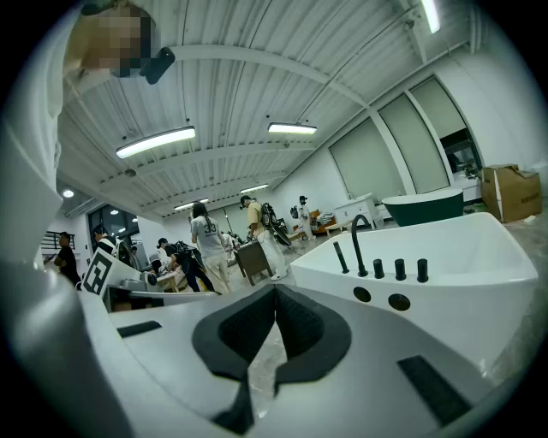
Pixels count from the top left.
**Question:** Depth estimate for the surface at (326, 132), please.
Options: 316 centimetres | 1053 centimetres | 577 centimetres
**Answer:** 316 centimetres

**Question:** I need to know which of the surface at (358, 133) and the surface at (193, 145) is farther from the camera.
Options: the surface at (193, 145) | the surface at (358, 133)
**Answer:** the surface at (358, 133)

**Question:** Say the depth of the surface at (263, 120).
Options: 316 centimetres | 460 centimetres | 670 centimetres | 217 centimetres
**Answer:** 217 centimetres

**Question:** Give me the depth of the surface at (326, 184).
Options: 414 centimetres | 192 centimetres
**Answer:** 414 centimetres

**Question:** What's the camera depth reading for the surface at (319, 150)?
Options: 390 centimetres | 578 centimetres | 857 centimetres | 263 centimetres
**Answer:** 390 centimetres

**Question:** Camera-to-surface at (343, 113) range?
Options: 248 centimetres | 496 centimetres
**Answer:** 248 centimetres

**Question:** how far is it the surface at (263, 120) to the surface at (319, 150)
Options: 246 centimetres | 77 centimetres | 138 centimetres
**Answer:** 246 centimetres

